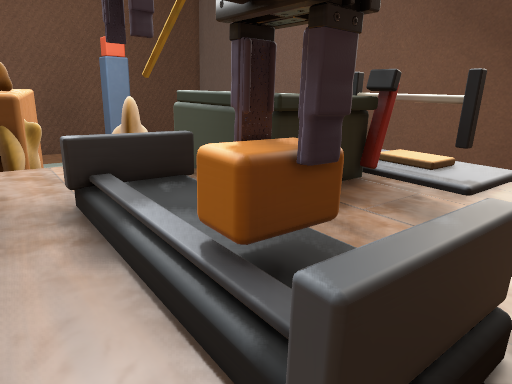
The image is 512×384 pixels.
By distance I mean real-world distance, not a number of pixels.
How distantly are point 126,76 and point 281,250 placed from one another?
3687 mm

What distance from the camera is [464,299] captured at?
0.532ft

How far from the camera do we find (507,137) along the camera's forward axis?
7.740 feet

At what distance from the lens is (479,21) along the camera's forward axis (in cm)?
239.0

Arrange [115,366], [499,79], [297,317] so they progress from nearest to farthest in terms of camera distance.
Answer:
[297,317], [115,366], [499,79]

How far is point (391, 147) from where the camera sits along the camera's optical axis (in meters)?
3.03

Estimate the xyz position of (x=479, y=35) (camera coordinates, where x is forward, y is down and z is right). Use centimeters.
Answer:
(240.2, -105.4, 150.5)

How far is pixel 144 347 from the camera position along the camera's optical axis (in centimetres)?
20.0

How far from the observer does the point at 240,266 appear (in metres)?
0.21

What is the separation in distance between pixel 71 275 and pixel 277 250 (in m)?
0.16

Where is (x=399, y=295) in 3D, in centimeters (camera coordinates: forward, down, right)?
(12.0, 3.5, 4.8)

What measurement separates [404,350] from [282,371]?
50 mm

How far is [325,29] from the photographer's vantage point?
182 mm

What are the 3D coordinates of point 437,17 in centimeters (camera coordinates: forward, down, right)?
(259.5, -127.0, 132.1)

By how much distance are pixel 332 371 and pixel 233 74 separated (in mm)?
200

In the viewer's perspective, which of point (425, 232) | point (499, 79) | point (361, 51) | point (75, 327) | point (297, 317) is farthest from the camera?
point (361, 51)

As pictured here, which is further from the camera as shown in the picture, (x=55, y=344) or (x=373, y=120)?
(x=373, y=120)

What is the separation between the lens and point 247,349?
0.17 m

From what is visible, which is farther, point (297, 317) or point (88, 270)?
point (88, 270)

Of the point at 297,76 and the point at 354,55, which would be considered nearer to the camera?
the point at 354,55

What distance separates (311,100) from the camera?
0.20 metres

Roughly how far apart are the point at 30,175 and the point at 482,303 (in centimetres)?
61.9

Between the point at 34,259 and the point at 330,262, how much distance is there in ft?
0.90
